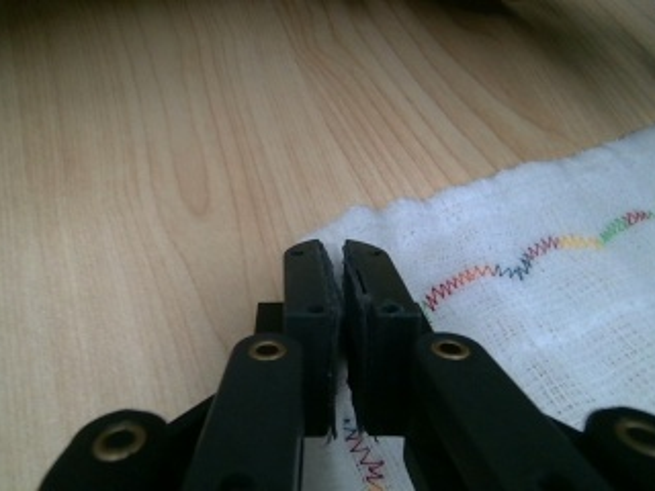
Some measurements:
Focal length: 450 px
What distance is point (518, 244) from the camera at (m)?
0.121m.

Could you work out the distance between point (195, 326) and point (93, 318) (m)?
0.025m.

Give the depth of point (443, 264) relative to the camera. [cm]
11.1cm.

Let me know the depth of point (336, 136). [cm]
14.6cm.

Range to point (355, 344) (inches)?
3.3in.

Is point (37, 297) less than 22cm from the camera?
Yes.

